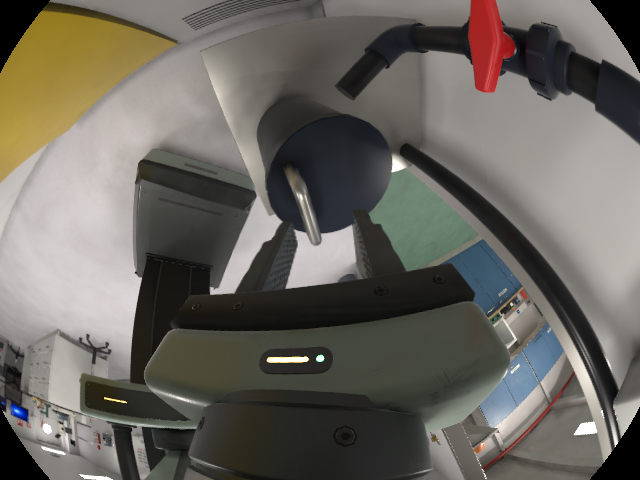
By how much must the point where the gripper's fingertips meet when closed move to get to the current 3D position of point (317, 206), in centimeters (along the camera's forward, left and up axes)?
(4.4, 0.7, 2.5)

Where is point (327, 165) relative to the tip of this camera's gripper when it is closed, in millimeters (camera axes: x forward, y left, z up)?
(14, -3, 61)

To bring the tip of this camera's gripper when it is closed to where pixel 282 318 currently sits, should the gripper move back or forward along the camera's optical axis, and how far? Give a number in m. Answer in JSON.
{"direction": "back", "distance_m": 0.121}

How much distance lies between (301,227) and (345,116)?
12.7 centimetres

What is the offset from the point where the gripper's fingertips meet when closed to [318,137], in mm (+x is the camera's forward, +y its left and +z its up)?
(-9, 5, 80)

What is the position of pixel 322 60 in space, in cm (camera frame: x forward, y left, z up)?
(26.0, -0.4, 28.1)

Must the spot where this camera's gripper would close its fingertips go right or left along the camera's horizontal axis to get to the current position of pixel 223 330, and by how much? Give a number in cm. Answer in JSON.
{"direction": "left", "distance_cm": 3.7}

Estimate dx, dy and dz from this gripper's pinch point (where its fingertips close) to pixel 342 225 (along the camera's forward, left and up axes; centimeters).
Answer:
(7.7, -2.3, 0.7)

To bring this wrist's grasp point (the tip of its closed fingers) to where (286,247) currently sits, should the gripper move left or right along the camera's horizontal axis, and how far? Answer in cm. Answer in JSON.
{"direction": "left", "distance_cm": 2.8}

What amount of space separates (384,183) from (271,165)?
129 millimetres

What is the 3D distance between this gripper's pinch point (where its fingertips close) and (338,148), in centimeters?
7.6

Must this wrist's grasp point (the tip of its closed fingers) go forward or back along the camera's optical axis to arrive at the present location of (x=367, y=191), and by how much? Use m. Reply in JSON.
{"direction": "forward", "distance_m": 0.052}

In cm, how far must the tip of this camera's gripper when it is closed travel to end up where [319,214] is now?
5.6

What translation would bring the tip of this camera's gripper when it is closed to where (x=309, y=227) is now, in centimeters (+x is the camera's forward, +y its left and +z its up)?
(0.3, 1.3, 0.1)

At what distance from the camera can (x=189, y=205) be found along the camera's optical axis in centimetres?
64.8

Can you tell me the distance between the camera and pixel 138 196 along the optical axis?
546 millimetres

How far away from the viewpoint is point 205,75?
56.7 centimetres

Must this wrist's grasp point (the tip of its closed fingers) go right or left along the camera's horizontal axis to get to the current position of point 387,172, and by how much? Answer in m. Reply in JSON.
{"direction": "right", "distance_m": 0.071}

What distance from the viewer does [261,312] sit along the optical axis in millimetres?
68

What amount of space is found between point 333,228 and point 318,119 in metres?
0.131
